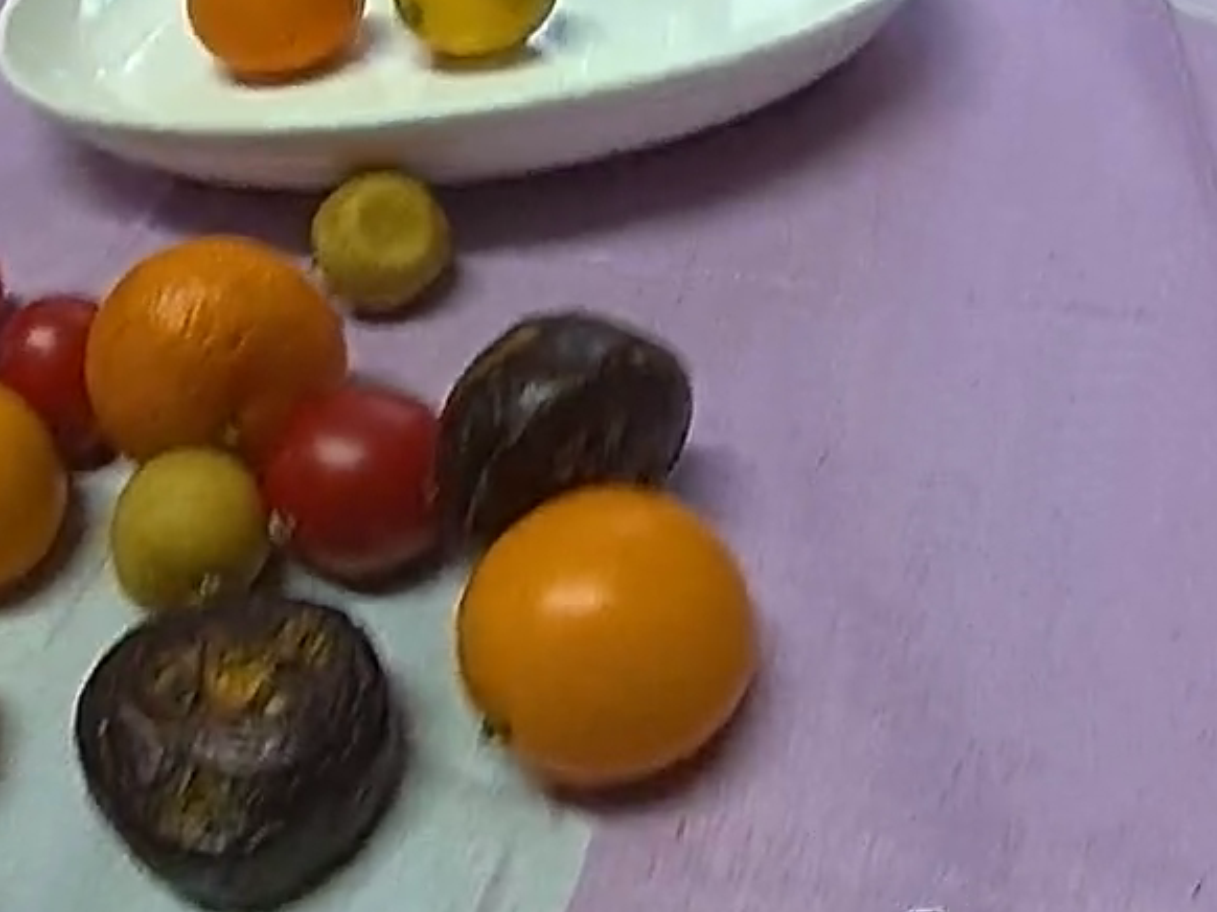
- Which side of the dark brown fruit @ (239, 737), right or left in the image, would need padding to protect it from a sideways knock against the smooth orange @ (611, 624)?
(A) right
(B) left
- (A) right
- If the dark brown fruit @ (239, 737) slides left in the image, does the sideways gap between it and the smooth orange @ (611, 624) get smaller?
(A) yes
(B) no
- (B) no
